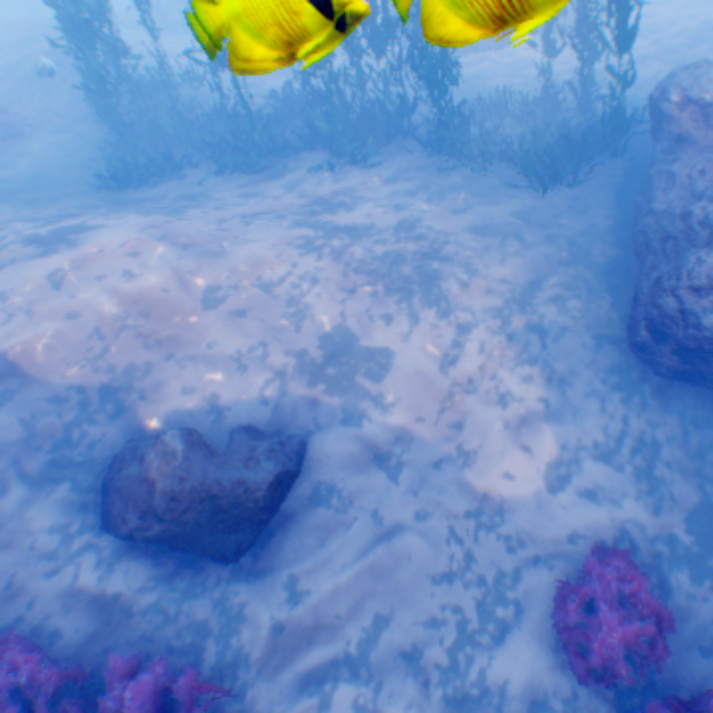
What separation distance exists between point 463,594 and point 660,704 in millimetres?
2288

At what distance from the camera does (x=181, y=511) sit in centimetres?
714

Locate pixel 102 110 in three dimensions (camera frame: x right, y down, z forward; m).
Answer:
(-6.54, -6.53, 17.20)

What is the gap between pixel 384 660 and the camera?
7271 millimetres

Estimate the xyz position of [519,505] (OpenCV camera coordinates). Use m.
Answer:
(2.12, 1.88, 8.16)

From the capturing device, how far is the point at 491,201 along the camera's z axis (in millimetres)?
11777

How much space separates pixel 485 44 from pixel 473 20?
22.2m

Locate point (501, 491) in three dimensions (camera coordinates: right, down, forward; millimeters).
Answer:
(1909, 1715, 8242)

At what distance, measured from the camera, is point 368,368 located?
938cm

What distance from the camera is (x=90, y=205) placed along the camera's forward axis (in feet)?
45.2

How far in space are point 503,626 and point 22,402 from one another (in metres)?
6.69

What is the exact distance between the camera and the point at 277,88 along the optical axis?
67.4 feet

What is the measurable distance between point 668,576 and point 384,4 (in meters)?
12.0

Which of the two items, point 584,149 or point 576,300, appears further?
point 584,149

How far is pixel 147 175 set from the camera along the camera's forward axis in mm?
15059

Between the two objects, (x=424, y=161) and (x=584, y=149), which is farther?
(x=424, y=161)

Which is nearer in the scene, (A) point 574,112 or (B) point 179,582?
(B) point 179,582

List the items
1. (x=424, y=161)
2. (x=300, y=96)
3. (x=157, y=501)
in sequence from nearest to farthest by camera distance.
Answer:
1. (x=157, y=501)
2. (x=424, y=161)
3. (x=300, y=96)

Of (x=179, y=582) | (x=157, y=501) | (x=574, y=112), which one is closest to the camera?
(x=157, y=501)

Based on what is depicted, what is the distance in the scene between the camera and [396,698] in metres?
7.02

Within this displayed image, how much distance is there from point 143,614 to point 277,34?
288 inches

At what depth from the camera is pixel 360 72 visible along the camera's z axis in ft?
45.9

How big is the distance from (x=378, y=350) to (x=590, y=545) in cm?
392
